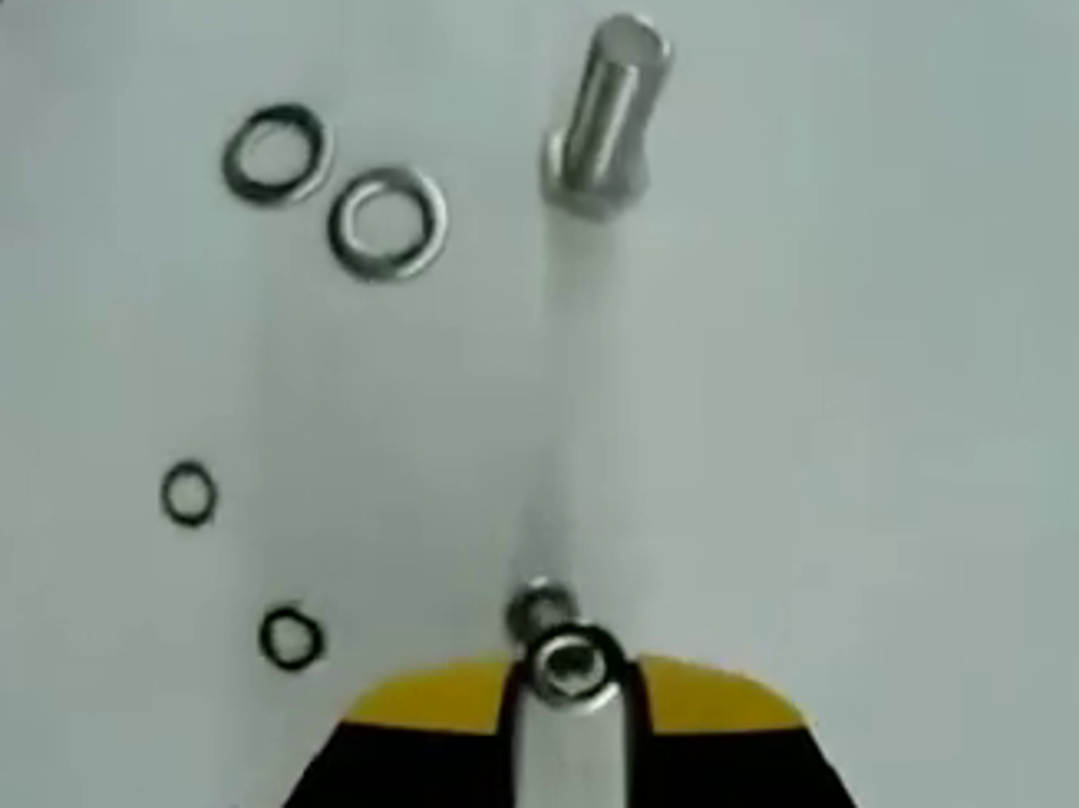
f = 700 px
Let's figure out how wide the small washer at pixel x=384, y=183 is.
Probably around 1.3in.
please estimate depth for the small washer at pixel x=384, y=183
Roughly 7.8in from the viewpoint.
